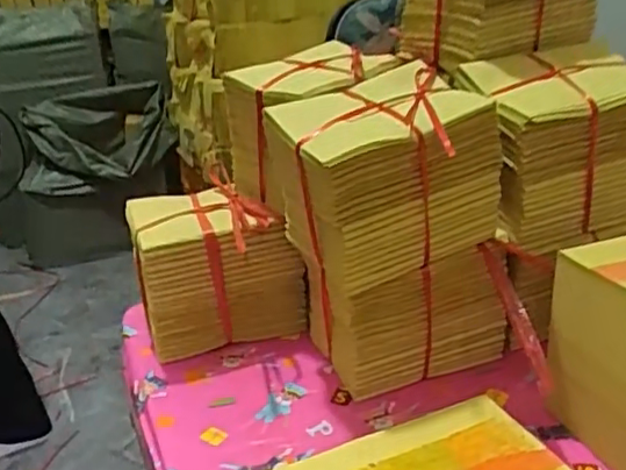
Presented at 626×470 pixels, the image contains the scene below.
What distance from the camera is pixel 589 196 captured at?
64.2cm

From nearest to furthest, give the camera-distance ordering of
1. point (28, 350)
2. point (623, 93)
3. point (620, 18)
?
point (623, 93) → point (620, 18) → point (28, 350)

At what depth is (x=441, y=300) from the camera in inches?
25.43

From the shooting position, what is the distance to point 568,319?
580mm

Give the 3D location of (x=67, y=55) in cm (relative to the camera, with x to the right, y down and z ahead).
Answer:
(-87.7, -64.2, 252.5)

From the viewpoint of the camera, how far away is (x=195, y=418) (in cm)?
63.8

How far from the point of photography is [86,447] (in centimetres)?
170.6

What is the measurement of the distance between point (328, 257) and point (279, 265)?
137 millimetres

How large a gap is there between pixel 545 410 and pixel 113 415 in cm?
137.7

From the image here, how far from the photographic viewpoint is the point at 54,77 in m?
2.518

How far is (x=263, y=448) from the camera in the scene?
1.998ft

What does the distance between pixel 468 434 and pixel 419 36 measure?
1.299 ft

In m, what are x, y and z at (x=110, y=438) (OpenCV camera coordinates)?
(-0.491, 0.493, 1.717)

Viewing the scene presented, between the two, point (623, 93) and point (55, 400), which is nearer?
point (623, 93)

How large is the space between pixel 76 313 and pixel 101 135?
708mm

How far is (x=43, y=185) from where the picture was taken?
2382 mm

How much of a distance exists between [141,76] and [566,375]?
6.913 feet

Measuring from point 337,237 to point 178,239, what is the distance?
7.29 inches

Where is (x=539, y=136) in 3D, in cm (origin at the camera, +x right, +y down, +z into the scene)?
(18.8, -8.2, 59.2)

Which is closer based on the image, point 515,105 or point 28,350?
point 515,105

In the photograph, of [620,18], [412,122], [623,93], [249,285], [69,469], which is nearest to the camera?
[412,122]

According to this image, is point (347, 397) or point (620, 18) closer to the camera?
point (347, 397)

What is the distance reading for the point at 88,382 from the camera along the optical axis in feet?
6.129
